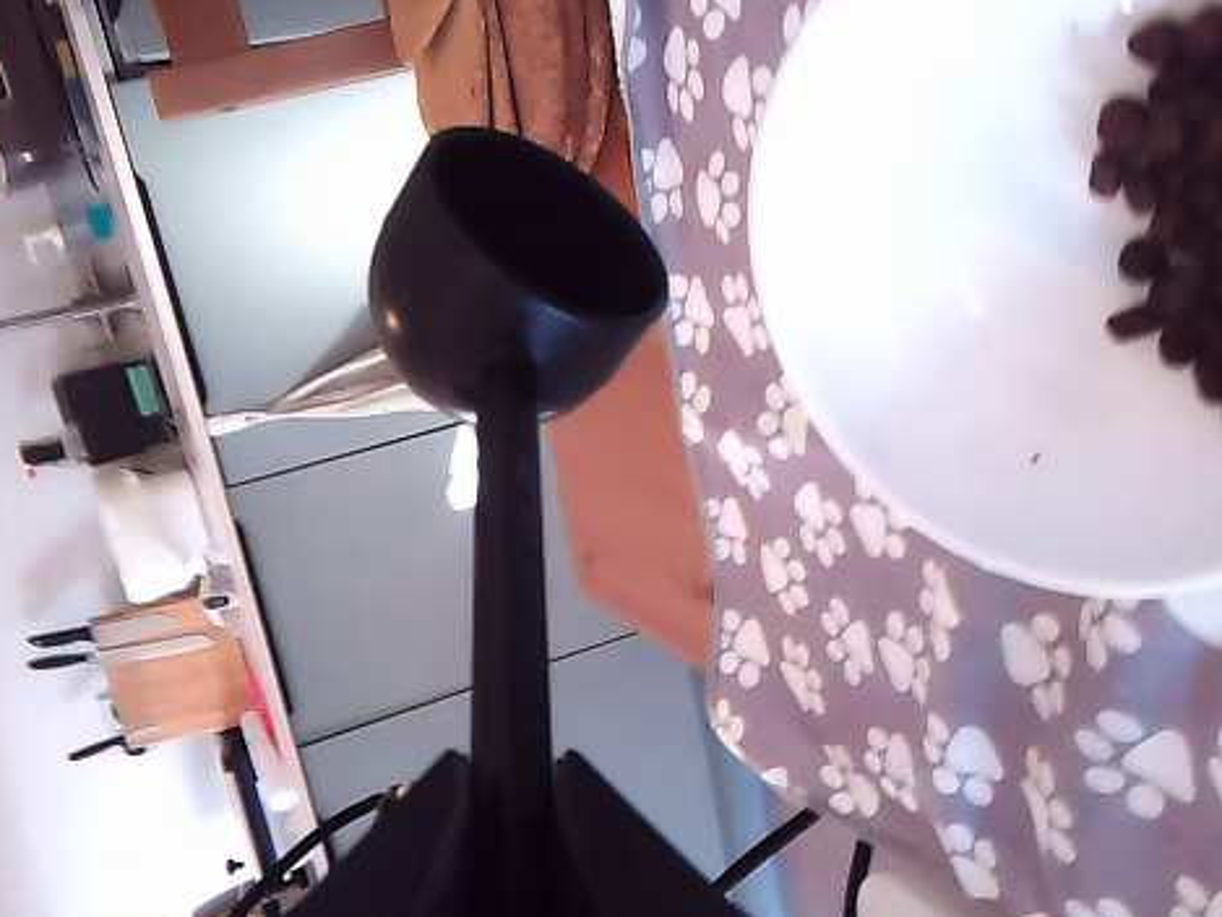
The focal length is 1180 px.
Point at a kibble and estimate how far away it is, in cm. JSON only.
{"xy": [1199, 152], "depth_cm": 20.8}
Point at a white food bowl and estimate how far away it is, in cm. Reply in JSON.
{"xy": [934, 248], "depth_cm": 26.1}
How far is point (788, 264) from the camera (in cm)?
26.4
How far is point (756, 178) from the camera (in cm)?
25.5
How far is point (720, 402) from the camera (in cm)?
48.9
